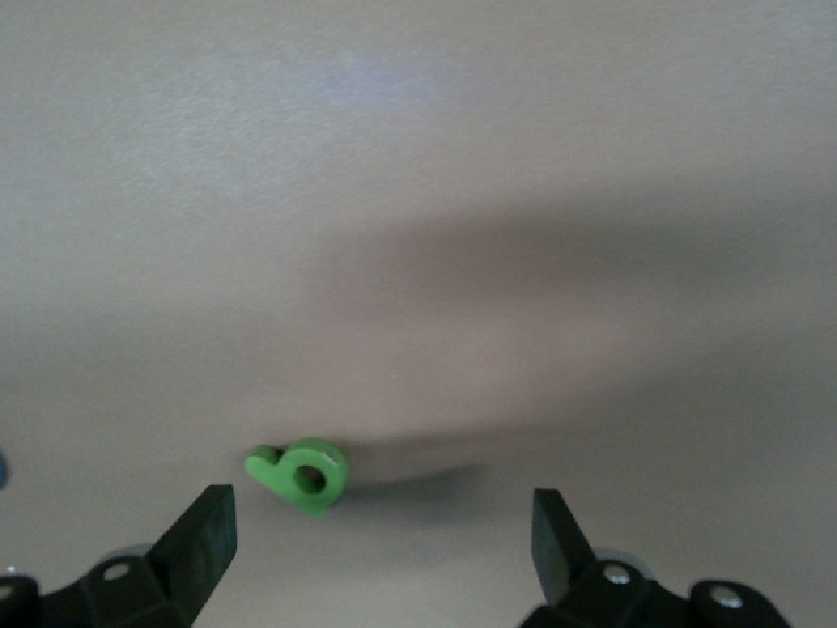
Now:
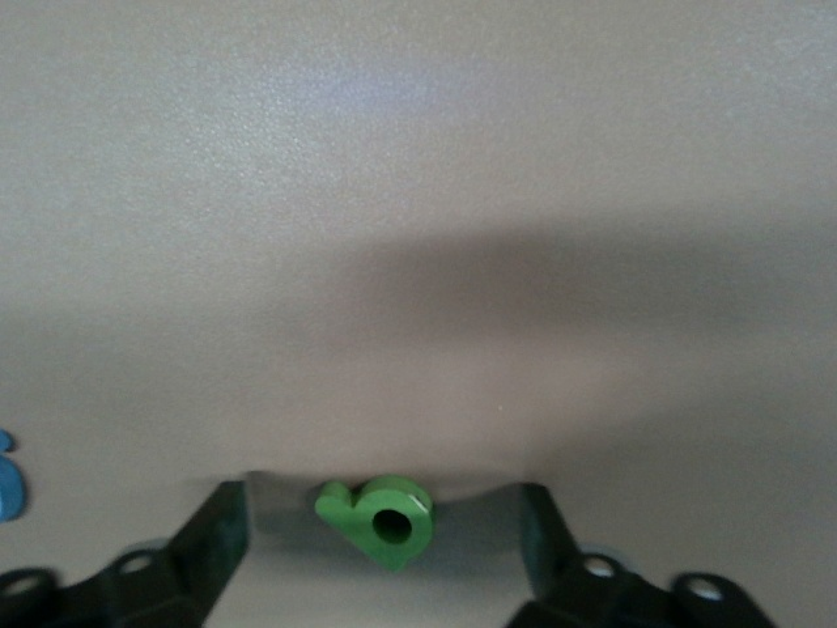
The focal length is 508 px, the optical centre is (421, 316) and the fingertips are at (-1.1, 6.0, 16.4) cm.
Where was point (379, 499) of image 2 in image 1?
[296, 457]
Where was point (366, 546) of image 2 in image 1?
[288, 495]
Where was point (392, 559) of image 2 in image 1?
[312, 506]
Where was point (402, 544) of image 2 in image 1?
[318, 494]
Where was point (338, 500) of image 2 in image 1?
[262, 459]
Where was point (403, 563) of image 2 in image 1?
[323, 509]
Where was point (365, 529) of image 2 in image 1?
[286, 482]
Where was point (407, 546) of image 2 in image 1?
[323, 495]
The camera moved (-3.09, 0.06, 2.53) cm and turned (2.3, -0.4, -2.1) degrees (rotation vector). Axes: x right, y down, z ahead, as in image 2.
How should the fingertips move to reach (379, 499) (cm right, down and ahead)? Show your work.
In image 1: (296, 457)
Lens distortion: small
Corrected for the turn = (296, 457) rotated by (-2.3, 0.4, 2.1) degrees = (293, 474)
Shift in x = 293 − 379 = -86 px
Pixels from centre = 293 − 421 = -128 px
Depth = (focal length × move right − pixels from centre × move ahead) ÷ shift = (508 × (-3.09) − (-128) × 2.53) ÷ (-86) = (-1569.72 − (-323.84)) ÷ (-86) = -1245.88 ÷ (-86) = 14.5 cm
Right of the camera = (x − centre x) × depth ÷ focal length = (379 − 421) × 14.5 ÷ 508 = -1.2 cm
Down from the camera = (y − centre y) × depth ÷ focal length = (499 − 316) × 14.5 ÷ 508 = 5.2 cm
Offset = (right, down, depth) − fingertips = (-1.2, 5.2, 14.5) − (-1.1, 6.0, 16.4) = (-0.1, -0.8, -1.9) cm
If I closed now, would that point be between the fingertips? yes
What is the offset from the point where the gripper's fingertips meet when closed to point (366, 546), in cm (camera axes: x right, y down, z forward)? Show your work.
In image 1: (288, 495)
Lens distortion: small
Corrected for the turn = (288, 495) rotated by (-2.3, 0.4, 2.1) degrees = (283, 513)
Shift in x = 283 − 366 = -83 px
Pixels from centre = 283 − 421 = -138 px
Depth = (focal length × move right − pixels from centre × move ahead) ÷ shift = (508 × (-3.09) − (-138) × 2.53) ÷ (-83) = (-1569.72 − (-349.14)) ÷ (-83) = -1220.58 ÷ (-83) = 14.7 cm
Right of the camera = (x − centre x) × depth ÷ focal length = (366 − 421) × 14.7 ÷ 508 = -1.6 cm
Down from the camera = (y − centre y) × depth ÷ focal length = (546 − 316) × 14.7 ÷ 508 = 6.7 cm
Offset = (right, down, depth) − fingertips = (-1.6, 6.7, 14.7) − (-1.1, 6.0, 16.4) = (-0.5, 0.7, -1.7) cm
If I closed now, would that point be between the fingertips? yes
